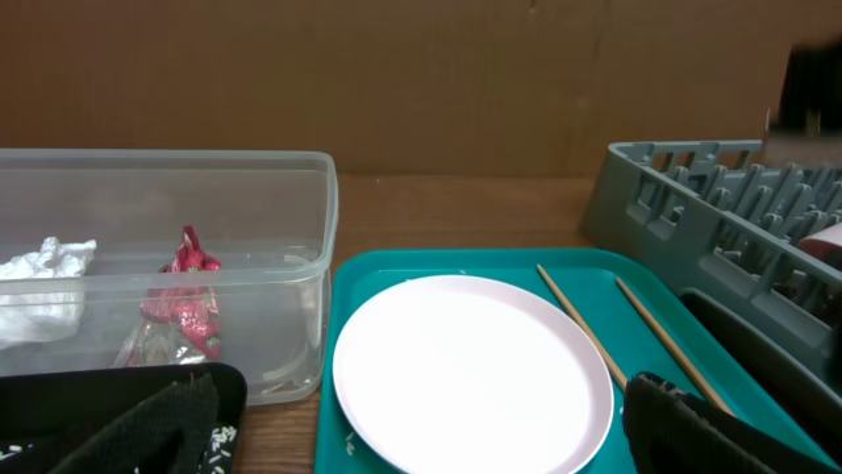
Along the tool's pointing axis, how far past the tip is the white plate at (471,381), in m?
Estimated 0.153 metres.
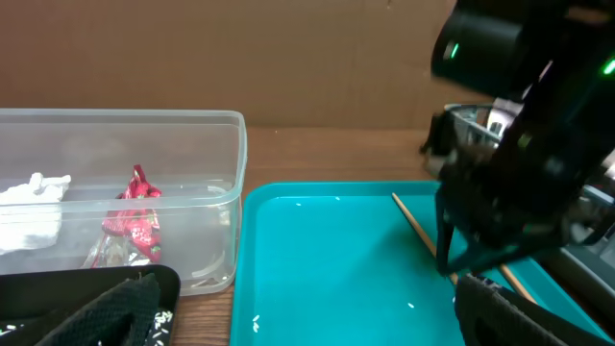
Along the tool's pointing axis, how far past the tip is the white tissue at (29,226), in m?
Estimated 0.105 metres.
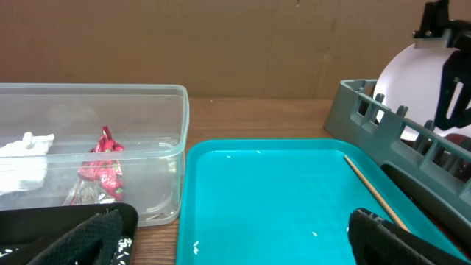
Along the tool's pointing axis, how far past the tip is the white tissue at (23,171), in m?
Estimated 0.105 metres.
